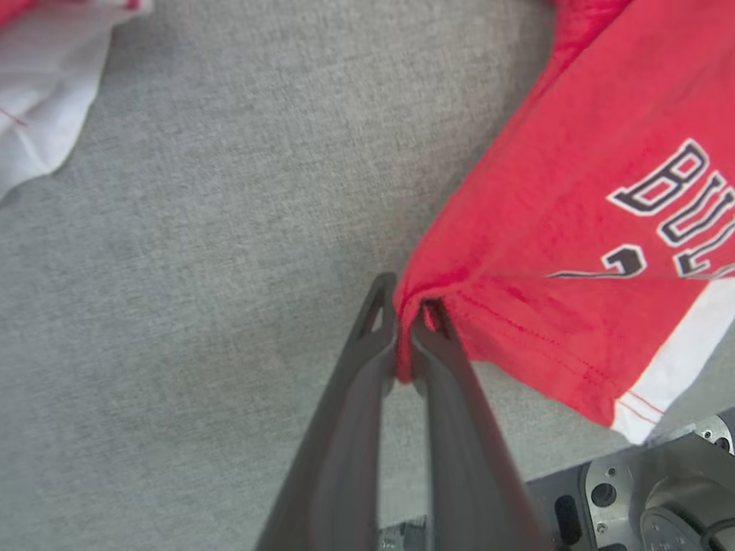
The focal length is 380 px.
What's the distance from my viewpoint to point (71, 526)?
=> 0.137 m
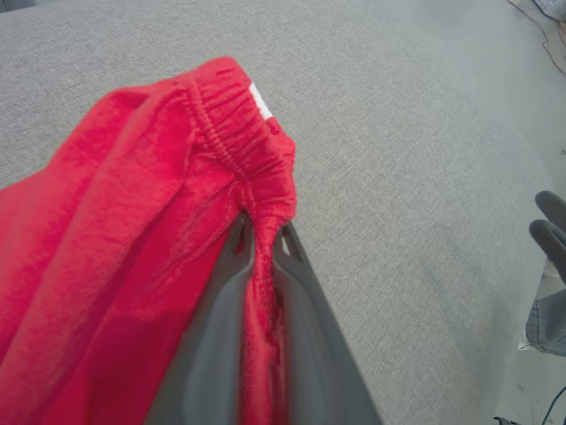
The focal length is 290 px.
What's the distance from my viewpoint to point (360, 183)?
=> 0.216 m
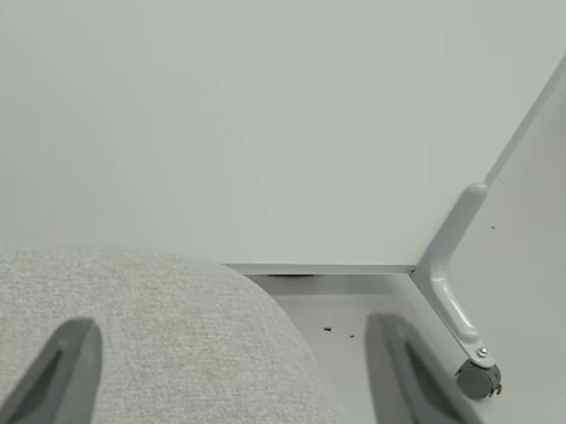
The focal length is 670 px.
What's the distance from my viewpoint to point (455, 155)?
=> 0.850 m
